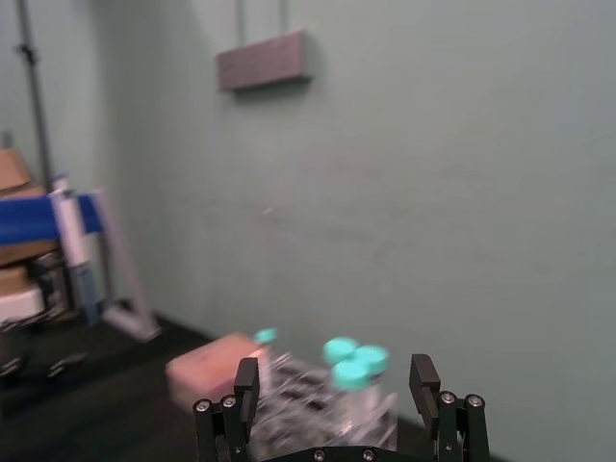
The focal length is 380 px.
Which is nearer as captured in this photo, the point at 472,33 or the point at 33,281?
the point at 472,33

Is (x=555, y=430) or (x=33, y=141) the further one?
(x=33, y=141)

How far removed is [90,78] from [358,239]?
118.7 cm

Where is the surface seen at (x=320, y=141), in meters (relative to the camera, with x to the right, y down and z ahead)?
(0.027, -0.195, 0.815)

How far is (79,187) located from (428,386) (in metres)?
1.759

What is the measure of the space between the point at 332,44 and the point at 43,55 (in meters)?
1.424

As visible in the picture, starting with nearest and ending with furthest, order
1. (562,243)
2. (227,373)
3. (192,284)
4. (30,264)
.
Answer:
(227,373) → (562,243) → (192,284) → (30,264)

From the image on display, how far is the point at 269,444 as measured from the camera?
0.434 meters

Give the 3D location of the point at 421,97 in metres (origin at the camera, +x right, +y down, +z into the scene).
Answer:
(0.202, -0.239, 0.672)

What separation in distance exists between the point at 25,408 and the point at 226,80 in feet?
2.403

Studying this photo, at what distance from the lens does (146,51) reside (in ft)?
3.700

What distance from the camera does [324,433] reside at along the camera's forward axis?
401 mm

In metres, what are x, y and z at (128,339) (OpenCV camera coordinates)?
(-0.327, 0.196, 0.687)

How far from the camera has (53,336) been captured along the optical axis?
693mm

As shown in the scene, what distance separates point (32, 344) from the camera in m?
0.668

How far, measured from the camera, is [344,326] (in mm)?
862

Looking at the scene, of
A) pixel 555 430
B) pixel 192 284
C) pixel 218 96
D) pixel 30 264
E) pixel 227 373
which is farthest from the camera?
pixel 30 264

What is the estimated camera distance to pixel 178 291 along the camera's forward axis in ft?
4.110

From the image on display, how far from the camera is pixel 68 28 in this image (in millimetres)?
1384

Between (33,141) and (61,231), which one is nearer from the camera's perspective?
(61,231)

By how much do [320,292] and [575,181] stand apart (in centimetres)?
53.8

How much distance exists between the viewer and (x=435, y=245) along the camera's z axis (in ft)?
2.307

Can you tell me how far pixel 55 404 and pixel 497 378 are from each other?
70.4cm
